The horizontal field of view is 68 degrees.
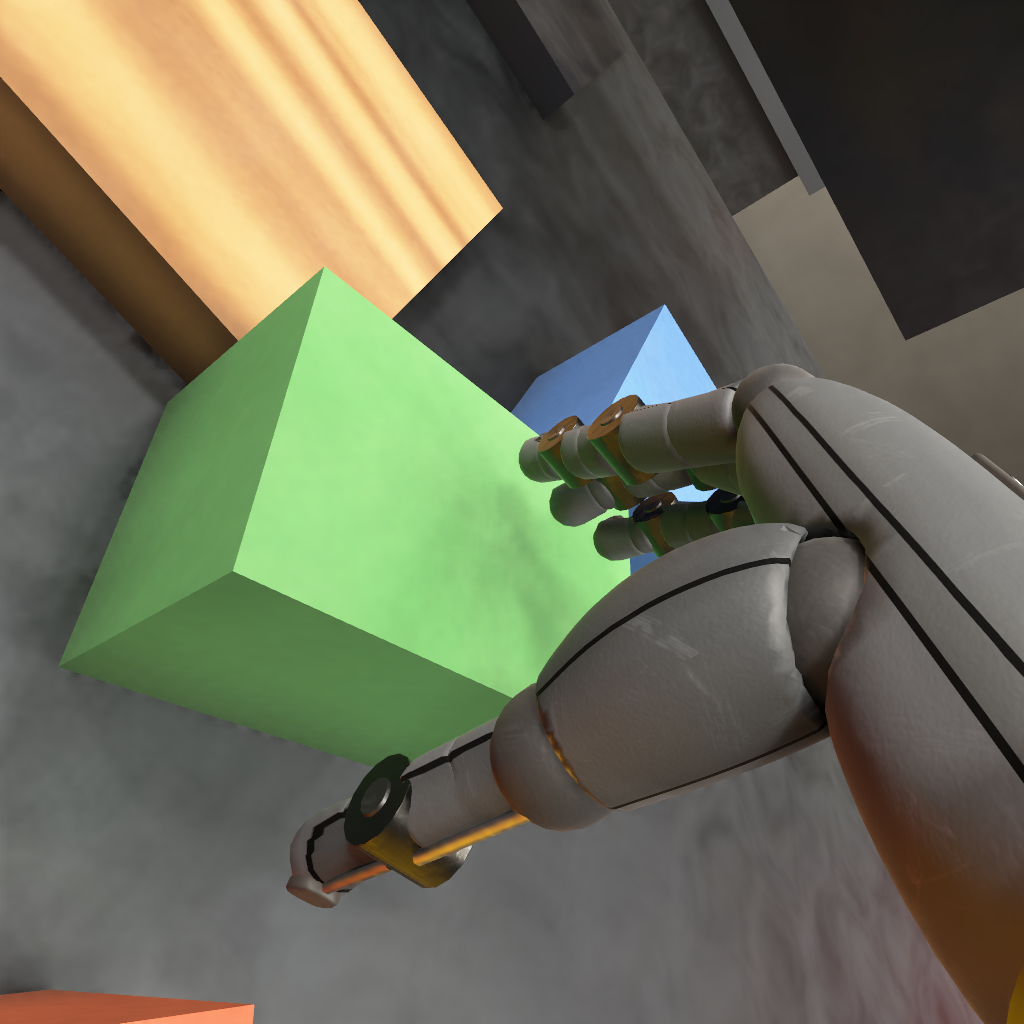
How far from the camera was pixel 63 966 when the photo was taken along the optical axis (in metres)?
0.166

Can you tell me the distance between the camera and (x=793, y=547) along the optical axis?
79 mm

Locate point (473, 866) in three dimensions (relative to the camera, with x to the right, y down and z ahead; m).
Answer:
(-0.013, 0.122, 0.262)

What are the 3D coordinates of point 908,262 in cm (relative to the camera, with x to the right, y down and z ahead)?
(30.3, -19.1, 58.2)

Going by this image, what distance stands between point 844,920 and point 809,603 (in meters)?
0.492

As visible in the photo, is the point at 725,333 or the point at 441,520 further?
the point at 725,333

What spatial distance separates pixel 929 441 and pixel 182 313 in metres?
0.205

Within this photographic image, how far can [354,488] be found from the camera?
0.555 feet

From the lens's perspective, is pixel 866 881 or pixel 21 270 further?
pixel 866 881

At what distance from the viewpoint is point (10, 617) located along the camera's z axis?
0.181 metres

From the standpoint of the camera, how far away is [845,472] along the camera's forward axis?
8.5 centimetres

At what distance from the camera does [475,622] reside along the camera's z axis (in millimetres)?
184

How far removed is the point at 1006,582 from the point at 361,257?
25.7cm

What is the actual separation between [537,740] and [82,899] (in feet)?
0.467

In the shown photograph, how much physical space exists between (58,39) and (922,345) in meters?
4.507

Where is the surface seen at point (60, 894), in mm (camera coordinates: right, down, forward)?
(-101, 86, 170)

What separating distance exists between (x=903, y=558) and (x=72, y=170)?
226mm

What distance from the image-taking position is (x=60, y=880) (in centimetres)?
17.1

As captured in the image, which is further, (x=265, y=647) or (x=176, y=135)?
(x=176, y=135)

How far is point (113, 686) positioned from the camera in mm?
193

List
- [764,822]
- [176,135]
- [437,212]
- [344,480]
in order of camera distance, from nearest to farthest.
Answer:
[344,480] → [176,135] → [437,212] → [764,822]

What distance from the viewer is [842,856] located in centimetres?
49.7

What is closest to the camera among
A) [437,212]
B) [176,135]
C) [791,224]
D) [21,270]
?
[21,270]
